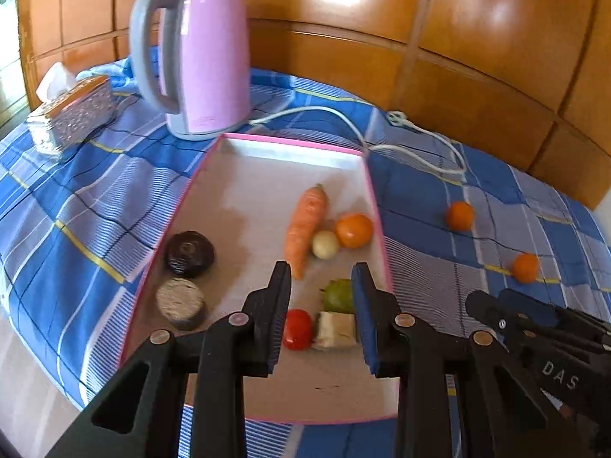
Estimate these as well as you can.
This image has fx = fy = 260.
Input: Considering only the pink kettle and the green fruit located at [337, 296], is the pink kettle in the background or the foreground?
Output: the background
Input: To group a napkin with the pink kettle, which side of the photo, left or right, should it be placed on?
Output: left
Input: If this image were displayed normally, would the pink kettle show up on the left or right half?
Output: left
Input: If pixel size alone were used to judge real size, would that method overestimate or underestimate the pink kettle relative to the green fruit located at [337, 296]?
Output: underestimate
